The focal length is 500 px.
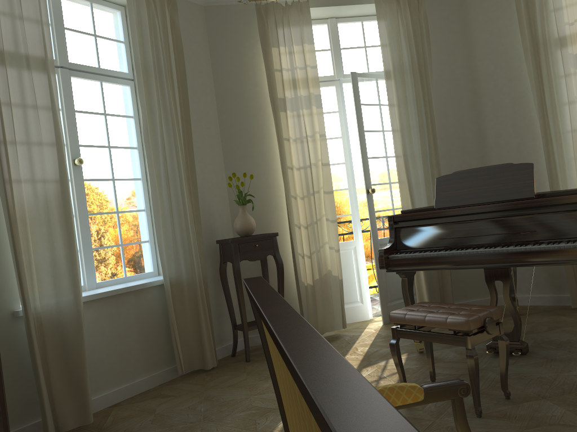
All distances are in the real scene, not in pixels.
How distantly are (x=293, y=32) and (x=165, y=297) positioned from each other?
113 inches

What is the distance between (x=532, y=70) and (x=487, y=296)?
238 centimetres

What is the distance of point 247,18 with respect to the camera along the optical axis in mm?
5136

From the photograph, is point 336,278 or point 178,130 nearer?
point 178,130

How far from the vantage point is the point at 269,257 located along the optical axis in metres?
5.11

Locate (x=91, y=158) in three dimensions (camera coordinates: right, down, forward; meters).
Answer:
(-1.67, -0.49, 4.24)

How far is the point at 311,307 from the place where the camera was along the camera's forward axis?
4.96m

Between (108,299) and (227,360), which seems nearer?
(108,299)

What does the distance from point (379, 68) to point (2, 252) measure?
421 centimetres

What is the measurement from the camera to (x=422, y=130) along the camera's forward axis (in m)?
5.20

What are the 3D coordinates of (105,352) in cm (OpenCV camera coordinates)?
(-140, 104, 381)

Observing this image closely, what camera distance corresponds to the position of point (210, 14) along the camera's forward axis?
5086mm

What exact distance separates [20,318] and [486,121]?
188 inches

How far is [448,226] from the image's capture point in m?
3.79

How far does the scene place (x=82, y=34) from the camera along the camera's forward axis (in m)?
4.30

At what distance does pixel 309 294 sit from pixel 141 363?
1720mm

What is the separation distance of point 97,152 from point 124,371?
1.85 m

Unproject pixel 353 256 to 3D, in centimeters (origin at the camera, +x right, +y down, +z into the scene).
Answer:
(72, 45, 556)

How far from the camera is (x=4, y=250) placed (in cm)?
331

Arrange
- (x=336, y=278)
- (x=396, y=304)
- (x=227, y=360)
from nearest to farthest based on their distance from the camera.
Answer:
(x=227, y=360) → (x=336, y=278) → (x=396, y=304)

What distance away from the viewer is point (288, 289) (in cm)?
513

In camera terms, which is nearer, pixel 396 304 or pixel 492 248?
pixel 492 248

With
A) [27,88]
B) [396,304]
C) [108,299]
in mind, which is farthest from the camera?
[396,304]
